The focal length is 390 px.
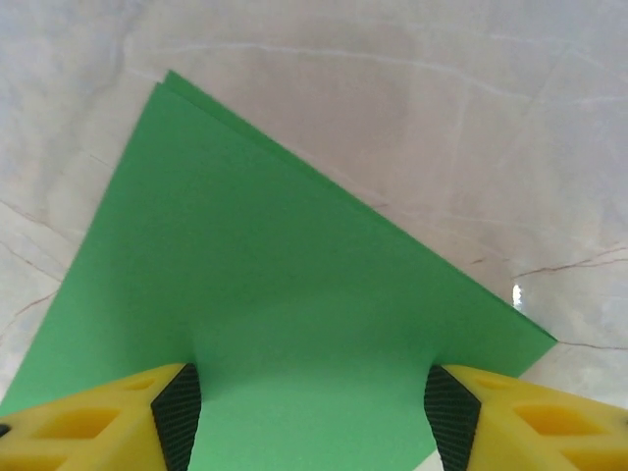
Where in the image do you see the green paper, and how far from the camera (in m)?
[275, 255], 0.082 m

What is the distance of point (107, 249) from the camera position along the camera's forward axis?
83 mm

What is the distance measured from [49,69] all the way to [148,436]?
0.226 ft

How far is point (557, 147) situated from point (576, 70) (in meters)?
0.01

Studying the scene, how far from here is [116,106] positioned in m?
0.07

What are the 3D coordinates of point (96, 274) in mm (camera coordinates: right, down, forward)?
(-47, 8, 85)

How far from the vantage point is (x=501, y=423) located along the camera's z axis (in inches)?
2.46

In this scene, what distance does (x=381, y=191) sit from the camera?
0.08 metres

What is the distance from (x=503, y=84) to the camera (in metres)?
0.07

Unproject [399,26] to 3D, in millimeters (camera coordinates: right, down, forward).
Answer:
(16, -36, 66)

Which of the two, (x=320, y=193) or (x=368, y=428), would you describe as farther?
(x=368, y=428)

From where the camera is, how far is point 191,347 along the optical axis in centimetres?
9.0

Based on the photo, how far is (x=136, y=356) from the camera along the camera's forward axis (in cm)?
9.2

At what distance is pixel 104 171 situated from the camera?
7.7 cm

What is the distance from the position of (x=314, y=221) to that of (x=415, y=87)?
0.03m

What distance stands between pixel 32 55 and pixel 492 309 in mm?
104

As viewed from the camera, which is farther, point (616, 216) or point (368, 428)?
point (368, 428)

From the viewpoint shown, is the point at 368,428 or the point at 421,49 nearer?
the point at 421,49
